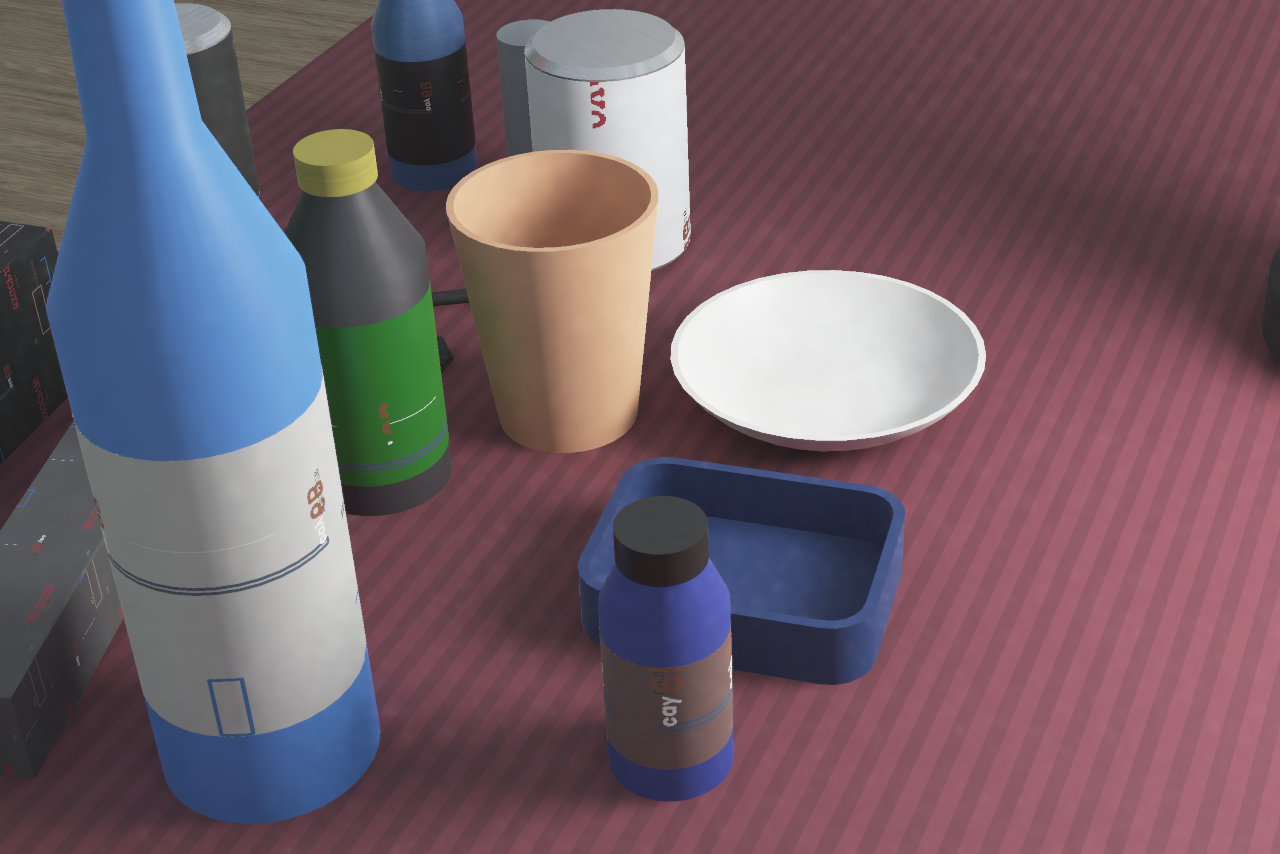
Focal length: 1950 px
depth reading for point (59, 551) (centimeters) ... 71.4
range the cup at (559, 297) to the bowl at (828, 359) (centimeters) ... 15.3
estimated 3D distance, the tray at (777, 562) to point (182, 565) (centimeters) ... 24.9
